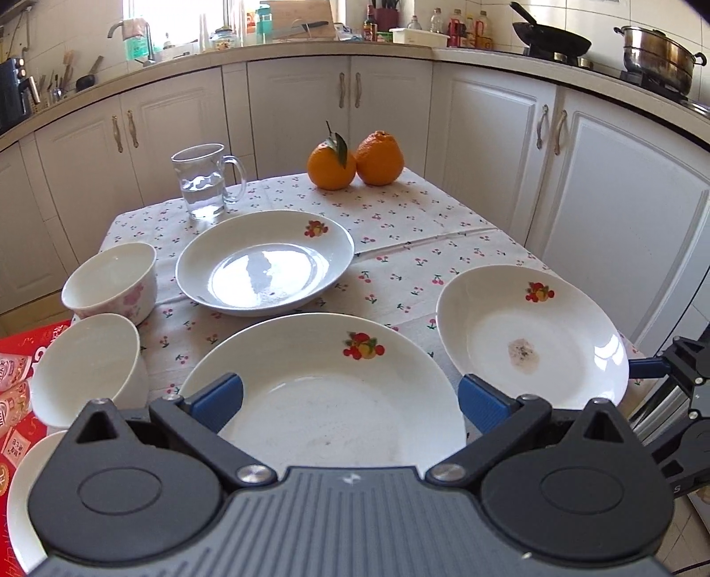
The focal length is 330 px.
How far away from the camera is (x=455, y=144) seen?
1193mm

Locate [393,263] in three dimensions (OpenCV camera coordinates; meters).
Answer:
(0.045, -0.038, 0.360)

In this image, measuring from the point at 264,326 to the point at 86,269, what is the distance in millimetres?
225

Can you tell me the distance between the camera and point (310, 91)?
1029mm

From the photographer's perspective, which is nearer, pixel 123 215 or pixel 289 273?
pixel 289 273

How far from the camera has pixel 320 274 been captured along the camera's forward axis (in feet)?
1.095

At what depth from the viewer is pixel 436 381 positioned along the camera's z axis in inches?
8.13

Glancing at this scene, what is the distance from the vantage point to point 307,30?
1153mm

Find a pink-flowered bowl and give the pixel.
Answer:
(112, 280)

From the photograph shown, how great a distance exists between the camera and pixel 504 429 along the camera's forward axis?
7.3 centimetres

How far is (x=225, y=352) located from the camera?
0.731 ft

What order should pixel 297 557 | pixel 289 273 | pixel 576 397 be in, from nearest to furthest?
1. pixel 297 557
2. pixel 576 397
3. pixel 289 273

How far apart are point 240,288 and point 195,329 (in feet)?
0.207

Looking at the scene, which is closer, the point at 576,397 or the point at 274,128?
the point at 576,397

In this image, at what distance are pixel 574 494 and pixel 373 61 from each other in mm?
1354

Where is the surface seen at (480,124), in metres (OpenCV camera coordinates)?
(0.465, -0.630, 1.015)

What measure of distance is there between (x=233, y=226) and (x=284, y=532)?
1.219 ft

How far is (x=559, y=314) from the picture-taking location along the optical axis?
0.282 m

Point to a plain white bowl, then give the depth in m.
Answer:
(87, 362), 0.204 m
